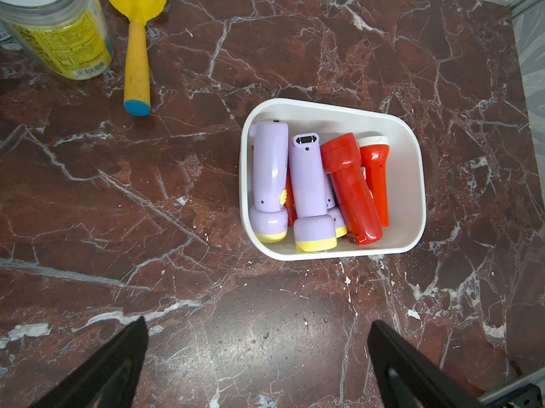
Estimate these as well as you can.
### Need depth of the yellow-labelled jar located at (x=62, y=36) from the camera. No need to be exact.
19 centimetres.

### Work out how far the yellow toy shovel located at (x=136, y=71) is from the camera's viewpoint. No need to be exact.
23 centimetres.

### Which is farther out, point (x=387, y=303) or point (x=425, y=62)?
Point (x=425, y=62).

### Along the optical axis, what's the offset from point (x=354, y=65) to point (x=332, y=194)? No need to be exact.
-8 centimetres.

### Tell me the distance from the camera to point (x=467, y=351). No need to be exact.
41 centimetres.

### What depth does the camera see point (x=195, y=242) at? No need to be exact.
27 centimetres.

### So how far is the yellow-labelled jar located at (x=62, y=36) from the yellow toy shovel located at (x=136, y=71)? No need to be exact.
6 centimetres.

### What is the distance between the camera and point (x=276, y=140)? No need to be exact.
23 centimetres.

